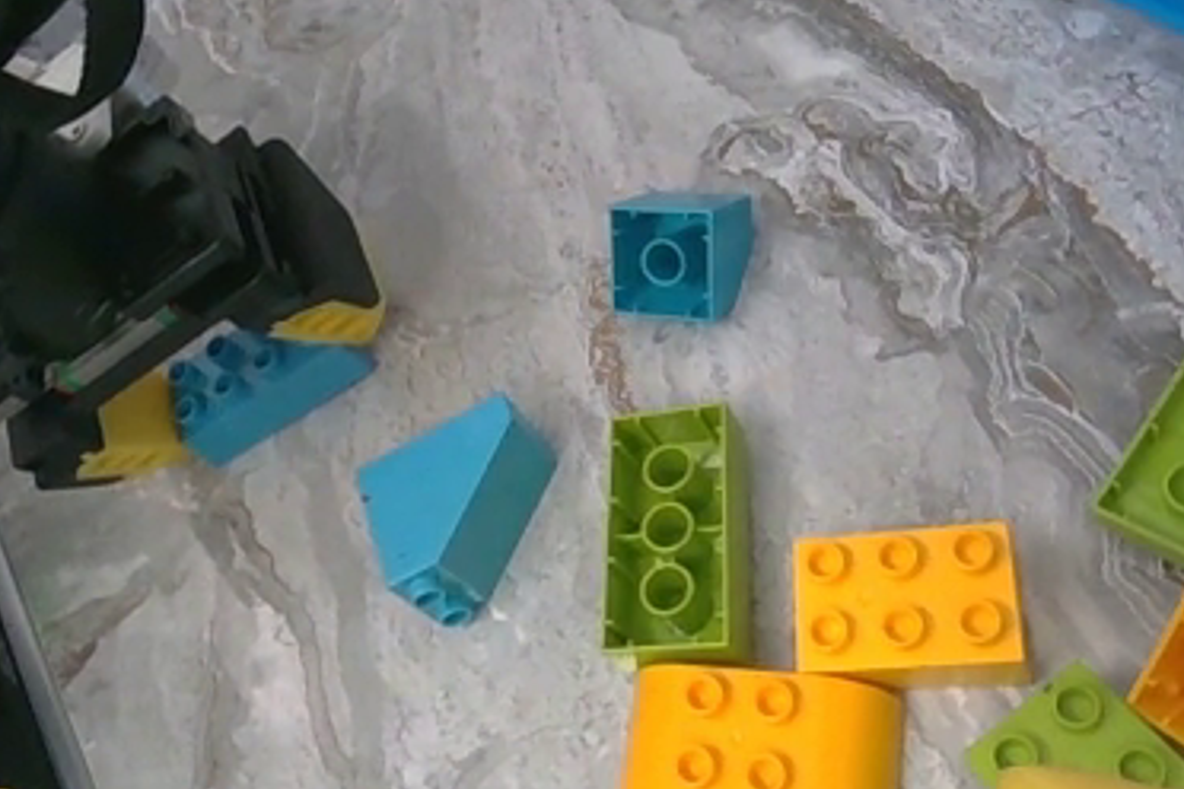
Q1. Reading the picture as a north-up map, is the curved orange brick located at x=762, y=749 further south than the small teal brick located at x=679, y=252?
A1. yes

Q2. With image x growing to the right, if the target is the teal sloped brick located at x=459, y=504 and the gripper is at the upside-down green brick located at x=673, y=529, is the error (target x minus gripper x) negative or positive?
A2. negative

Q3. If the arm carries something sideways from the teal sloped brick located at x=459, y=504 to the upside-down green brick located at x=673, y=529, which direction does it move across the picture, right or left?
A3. right

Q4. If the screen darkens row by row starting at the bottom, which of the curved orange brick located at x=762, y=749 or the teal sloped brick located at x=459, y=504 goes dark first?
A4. the curved orange brick

